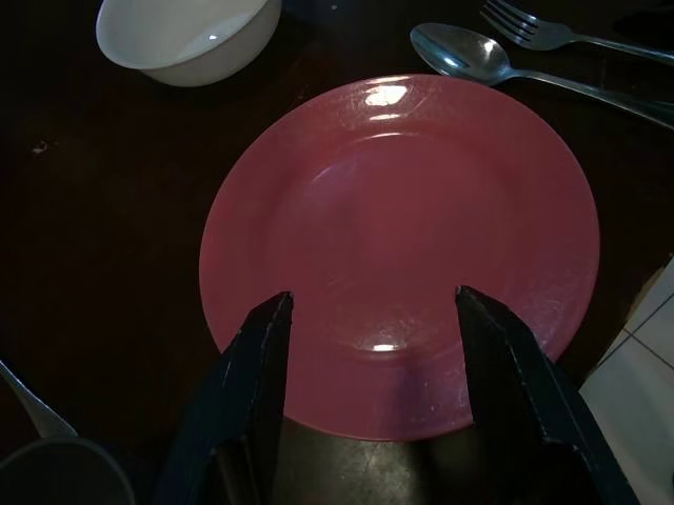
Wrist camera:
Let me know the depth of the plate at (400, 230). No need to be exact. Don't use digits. nine inches
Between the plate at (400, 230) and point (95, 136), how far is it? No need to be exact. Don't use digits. eleven inches
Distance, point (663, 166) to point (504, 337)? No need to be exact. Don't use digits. eight inches
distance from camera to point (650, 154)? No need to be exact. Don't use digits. nine inches
